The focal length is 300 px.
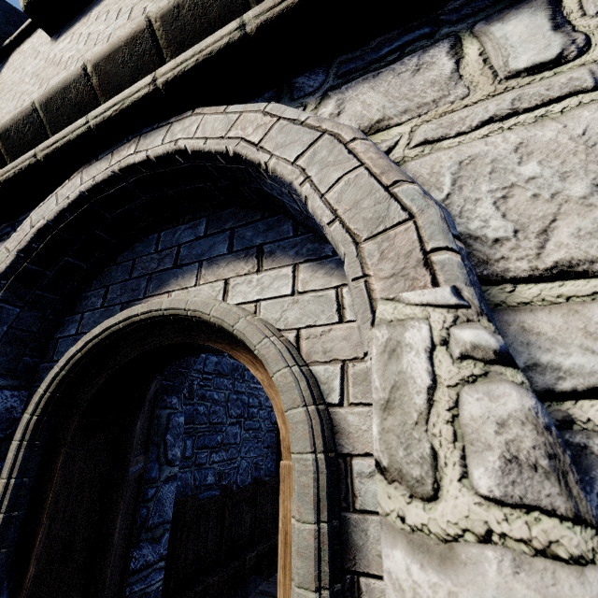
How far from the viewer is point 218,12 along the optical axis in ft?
5.29

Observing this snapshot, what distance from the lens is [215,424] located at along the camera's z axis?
545 cm

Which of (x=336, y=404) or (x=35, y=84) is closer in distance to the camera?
(x=336, y=404)

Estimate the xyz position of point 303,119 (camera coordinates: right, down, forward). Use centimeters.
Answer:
(2, -75, 125)

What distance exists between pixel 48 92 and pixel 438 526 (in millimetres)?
3201

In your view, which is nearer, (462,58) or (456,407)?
(456,407)

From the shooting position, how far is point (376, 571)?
1.04 m

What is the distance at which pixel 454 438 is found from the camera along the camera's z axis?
559 millimetres

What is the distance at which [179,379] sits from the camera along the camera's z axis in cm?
367

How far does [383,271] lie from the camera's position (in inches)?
34.0

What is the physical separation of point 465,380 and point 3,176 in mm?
3369

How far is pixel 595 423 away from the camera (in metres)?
0.67

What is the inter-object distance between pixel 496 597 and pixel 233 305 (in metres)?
1.48

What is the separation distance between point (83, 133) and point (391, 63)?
194 centimetres

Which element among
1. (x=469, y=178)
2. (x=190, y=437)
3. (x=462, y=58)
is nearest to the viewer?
(x=469, y=178)

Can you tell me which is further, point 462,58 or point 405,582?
point 462,58

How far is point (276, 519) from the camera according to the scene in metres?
6.59

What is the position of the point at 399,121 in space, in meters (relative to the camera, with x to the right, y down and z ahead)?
(0.41, -0.73, 1.22)

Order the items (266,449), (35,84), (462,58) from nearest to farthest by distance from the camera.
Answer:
(462,58) → (35,84) → (266,449)

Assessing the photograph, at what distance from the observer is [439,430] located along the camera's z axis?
0.58m

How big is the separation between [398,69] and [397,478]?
1.58m

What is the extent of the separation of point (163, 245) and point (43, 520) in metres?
1.95

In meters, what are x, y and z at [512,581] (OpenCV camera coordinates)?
(0.33, 0.43, 0.46)
